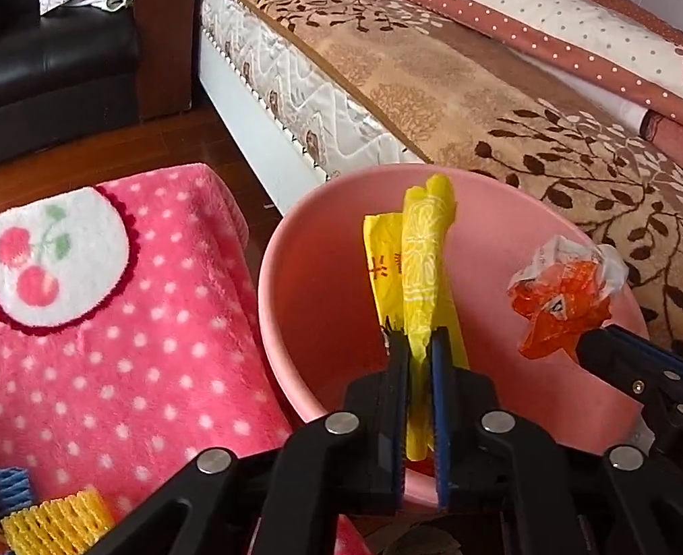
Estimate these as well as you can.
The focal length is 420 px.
Q1. which is nearer, the spot at pixel <437, 429> or the spot at pixel <510, 63>
A1. the spot at pixel <437, 429>

Q2. At what distance from the camera does the spot at pixel <104, 394> appear?
A2. roughly 17.9 cm

Q3. What is the depth value of the spot at pixel <615, 117>?
A3. roughly 44.1 cm

Q4. Let me know the depth of the spot at pixel <620, 84>.
A4. roughly 40.1 cm

